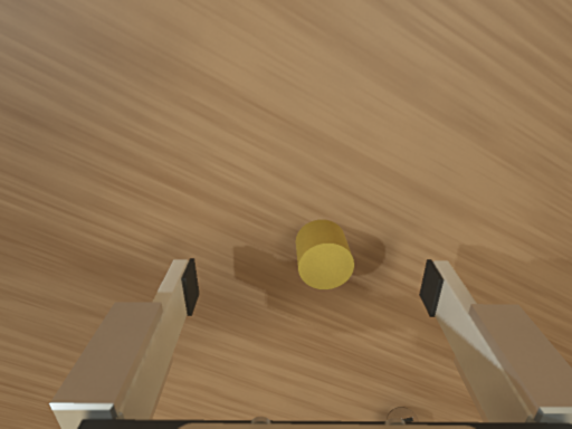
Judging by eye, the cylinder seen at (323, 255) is 17.3 centimeters from the camera.
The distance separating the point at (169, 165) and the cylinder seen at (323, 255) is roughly 8.8 centimeters.
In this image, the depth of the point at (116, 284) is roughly 20.7 centimeters.
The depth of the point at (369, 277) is 21.0 centimeters.
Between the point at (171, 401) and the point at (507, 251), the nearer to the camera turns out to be the point at (507, 251).
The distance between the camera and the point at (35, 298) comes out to 21.0 centimeters.
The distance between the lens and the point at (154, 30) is 14.9 centimeters.
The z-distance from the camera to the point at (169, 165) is 17.6 centimeters.
